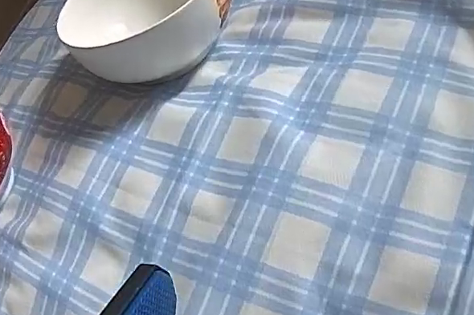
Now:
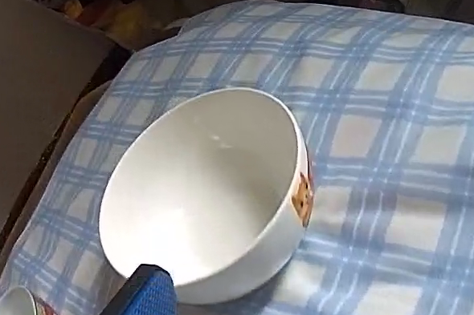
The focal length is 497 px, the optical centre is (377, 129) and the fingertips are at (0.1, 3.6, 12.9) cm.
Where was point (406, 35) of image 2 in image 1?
out of view
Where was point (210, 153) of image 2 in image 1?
out of view
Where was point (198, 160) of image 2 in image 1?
out of view
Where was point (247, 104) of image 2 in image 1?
out of view
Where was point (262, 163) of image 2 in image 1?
out of view
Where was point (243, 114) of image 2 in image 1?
out of view
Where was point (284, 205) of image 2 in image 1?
out of view
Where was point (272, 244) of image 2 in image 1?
[192, 19]
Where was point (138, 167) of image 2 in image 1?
out of view
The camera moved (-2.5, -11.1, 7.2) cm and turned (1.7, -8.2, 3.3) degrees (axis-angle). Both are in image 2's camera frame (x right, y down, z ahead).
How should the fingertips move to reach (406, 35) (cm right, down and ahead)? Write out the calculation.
Same point in image 1: out of view, so can't triangulate
Depth: about 37.3 cm
Right of the camera = (x - centre x) * depth / focal length = (406 - 377) * 37.3 / 497 = 2.2 cm
Down from the camera = (y - centre y) * depth / focal length = (35 - 129) * 37.3 / 497 = -7.1 cm
From the fingertips = (right, down, depth) - fingertips = (2.2, -7.1, 37.3) - (0.1, 3.6, 12.9) = (2.1, -10.7, 24.4) cm
Between the fingers? no
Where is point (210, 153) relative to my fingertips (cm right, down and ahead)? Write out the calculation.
Same point in image 1: out of view, so can't triangulate
Depth: about 31.1 cm
Right of the camera: about -11.0 cm
Down from the camera: about 1.6 cm
From the fingertips = (right, down, depth) - fingertips = (-11.0, 1.6, 31.1) - (0.1, 3.6, 12.9) = (-11.1, -2.0, 18.2) cm
Between the fingers? no
